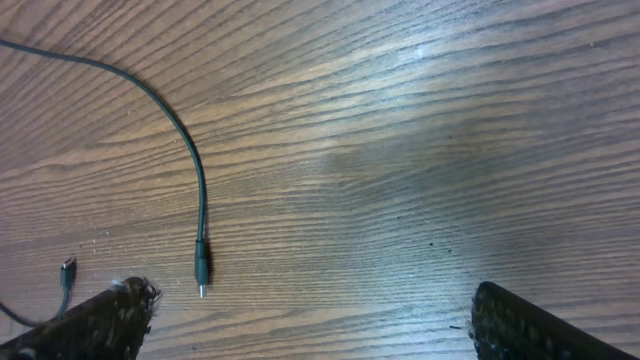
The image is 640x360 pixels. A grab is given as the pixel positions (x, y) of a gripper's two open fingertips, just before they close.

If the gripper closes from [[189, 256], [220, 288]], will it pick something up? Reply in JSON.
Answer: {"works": false, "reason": "slips"}

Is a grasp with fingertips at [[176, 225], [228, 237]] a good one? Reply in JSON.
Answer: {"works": false, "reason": "slips"}

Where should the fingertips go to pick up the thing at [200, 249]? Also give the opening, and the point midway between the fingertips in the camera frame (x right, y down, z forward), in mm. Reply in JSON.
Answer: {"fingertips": [[188, 256], [221, 265]], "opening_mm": 32, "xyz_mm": [-91, 67, 261]}

